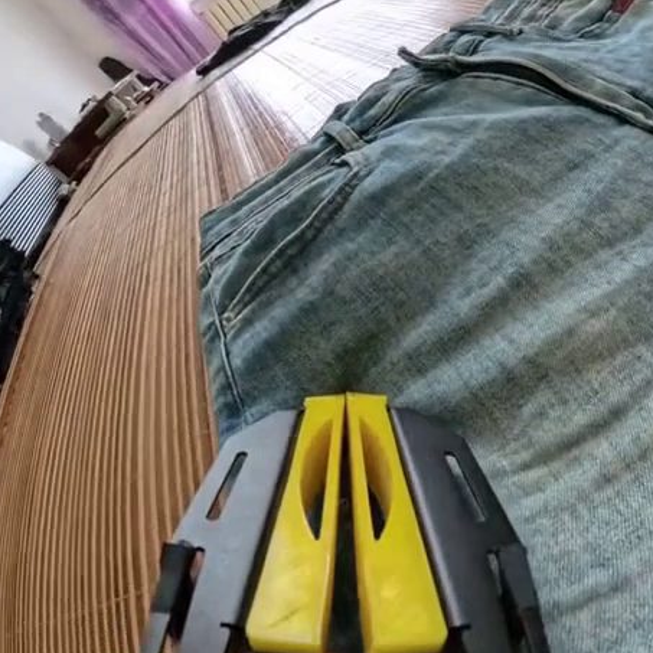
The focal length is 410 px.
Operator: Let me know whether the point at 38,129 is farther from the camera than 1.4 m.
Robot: Yes.
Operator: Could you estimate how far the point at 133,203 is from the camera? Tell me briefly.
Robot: Approximately 0.981 m.
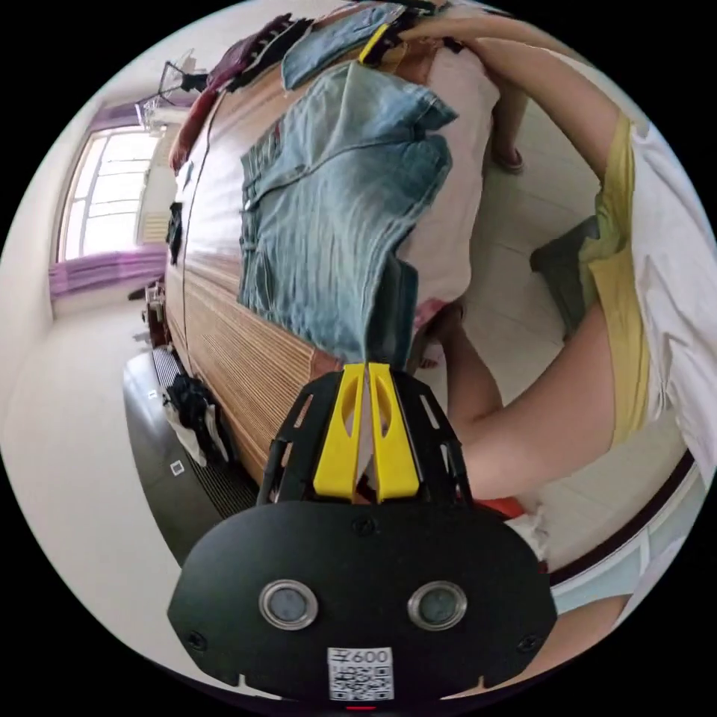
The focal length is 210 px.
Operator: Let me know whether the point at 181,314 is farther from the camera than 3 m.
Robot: No.
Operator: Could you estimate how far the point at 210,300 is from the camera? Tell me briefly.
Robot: Approximately 0.922 m.
